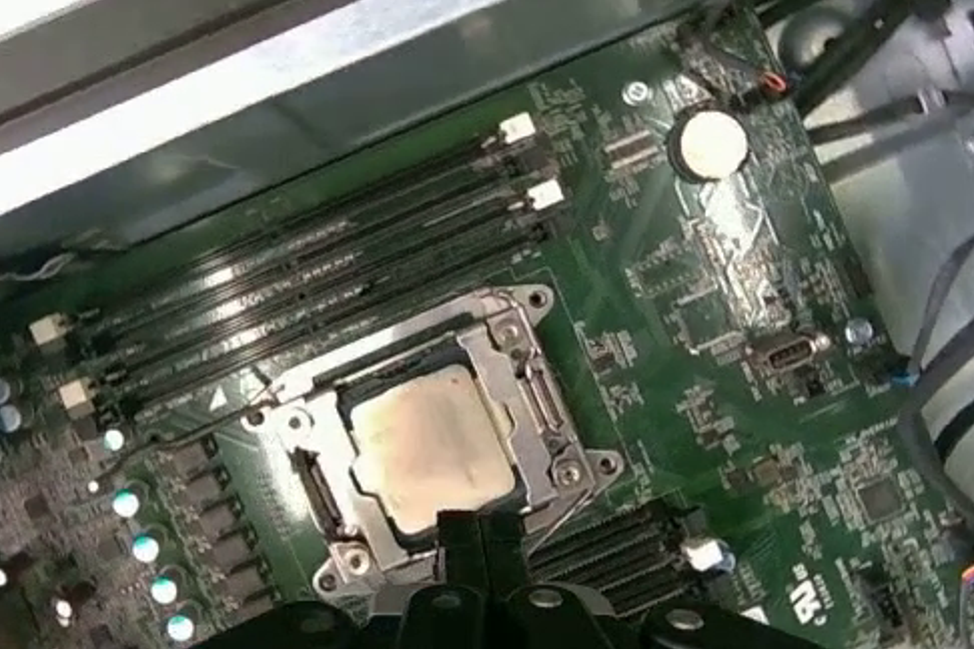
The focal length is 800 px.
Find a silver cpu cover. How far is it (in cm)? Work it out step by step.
Location: (435, 413)
Edge pixels: (309, 494), (557, 392)
Span in the image = √((557 − 309)² + (494 − 392)²) = 268 px
Actual span ≈ 8.2 cm
Distance = focal length × actual span ÷ span in the image = 800 × 8.2 ÷ 268 = 24.5 cm
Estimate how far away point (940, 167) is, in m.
0.26
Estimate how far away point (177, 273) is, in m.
0.24
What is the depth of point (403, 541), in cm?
23.9
